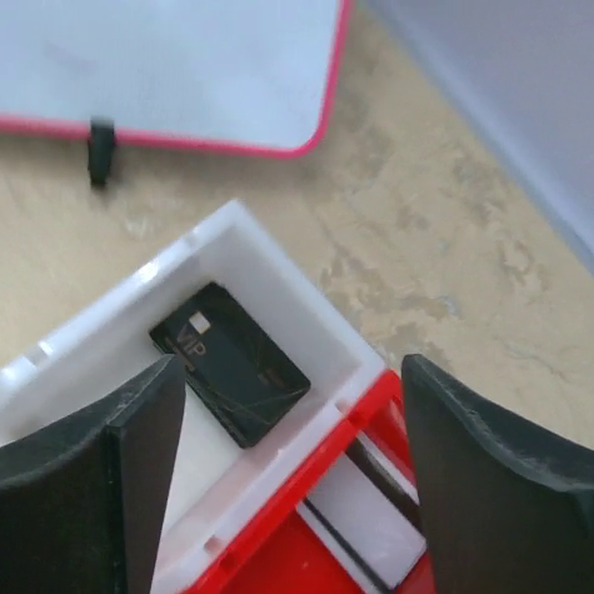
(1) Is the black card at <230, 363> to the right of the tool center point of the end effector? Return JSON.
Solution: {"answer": false}
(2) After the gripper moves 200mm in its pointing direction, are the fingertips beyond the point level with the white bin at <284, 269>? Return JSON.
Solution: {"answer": true}
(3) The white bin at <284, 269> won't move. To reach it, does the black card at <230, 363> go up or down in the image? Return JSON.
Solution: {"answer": "up"}
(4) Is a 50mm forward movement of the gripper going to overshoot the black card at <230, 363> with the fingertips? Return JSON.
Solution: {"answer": false}
